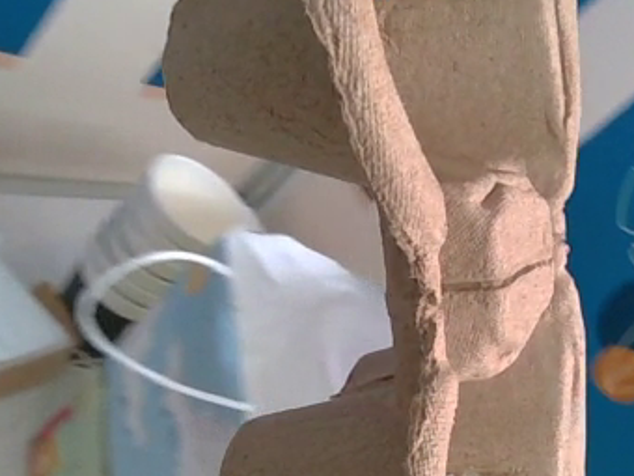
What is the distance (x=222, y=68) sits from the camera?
0.104 metres

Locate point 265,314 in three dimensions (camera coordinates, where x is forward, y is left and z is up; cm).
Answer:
(48.3, 3.3, -5.0)

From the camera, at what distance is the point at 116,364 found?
0.464 meters

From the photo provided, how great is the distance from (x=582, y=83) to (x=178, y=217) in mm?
487

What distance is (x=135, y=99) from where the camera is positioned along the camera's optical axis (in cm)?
75.0

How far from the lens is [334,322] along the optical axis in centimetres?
49.1

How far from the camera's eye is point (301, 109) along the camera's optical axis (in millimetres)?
95

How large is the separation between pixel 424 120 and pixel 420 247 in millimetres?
26

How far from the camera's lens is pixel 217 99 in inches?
4.25

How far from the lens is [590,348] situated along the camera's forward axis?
0.774 meters

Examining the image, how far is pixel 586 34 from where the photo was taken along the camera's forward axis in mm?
783

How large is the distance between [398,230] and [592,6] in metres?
0.790

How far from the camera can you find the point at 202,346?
0.381 meters

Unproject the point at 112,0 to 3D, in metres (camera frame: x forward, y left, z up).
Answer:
(0.636, 0.163, 0.190)

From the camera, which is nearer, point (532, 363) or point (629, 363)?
point (532, 363)

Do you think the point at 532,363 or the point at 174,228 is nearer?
the point at 532,363

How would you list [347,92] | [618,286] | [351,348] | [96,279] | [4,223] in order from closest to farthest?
[347,92] → [351,348] → [96,279] → [4,223] → [618,286]

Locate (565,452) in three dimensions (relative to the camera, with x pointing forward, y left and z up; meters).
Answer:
(0.109, -0.039, -0.033)

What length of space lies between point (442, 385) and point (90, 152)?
74.5 cm

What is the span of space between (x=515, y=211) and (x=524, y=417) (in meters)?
0.033

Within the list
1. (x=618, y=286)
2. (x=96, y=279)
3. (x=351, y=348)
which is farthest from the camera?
(x=618, y=286)

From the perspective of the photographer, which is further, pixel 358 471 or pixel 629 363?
pixel 629 363
